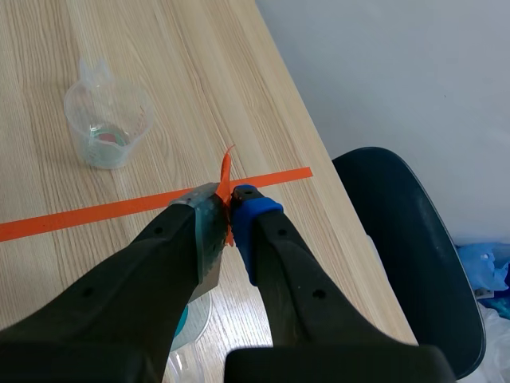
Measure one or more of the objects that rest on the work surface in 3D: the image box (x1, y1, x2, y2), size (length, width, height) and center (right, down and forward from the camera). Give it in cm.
- clear plastic cup: [64, 59, 154, 169]; [17.8, 9.5, 8.9]; [-18.7, -11.6, 40.2] cm

